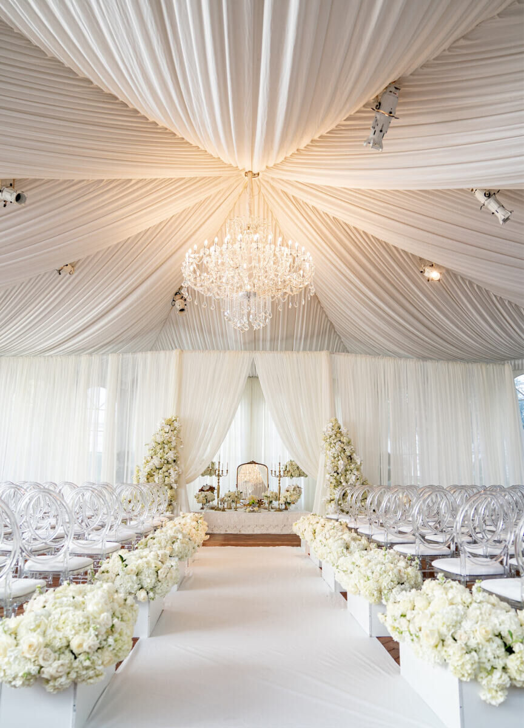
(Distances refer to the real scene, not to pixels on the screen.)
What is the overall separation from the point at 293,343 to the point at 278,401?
143 centimetres

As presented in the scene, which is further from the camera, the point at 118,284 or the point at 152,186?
the point at 118,284

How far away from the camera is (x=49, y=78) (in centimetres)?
436

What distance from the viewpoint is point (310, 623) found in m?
4.29

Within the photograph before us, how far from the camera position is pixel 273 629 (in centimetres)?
411

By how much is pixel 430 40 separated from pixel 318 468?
8.81 meters

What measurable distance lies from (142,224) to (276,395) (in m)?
5.69

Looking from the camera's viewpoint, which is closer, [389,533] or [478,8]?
[478,8]

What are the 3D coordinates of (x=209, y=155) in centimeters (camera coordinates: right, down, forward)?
(-58, -231, 571)

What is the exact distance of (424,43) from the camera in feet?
13.1

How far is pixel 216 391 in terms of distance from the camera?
1164 cm

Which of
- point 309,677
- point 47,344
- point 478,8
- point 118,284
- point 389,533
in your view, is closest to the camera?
point 309,677

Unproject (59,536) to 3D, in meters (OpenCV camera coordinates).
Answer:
(-2.27, 1.93, 5.77)

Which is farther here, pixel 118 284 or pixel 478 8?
pixel 118 284

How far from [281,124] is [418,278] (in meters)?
4.55

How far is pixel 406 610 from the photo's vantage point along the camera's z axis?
9.41 feet

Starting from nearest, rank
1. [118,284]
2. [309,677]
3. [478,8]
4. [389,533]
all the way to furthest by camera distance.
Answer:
[309,677] < [478,8] < [389,533] < [118,284]

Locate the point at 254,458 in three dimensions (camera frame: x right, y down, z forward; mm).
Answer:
(-223, 2769, 15102)

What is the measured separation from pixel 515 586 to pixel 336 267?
19.7 feet

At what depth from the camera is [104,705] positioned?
272 centimetres

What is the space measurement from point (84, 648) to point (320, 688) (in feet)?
4.77

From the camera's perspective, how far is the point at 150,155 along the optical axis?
539 centimetres

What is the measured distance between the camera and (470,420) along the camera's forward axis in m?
12.3
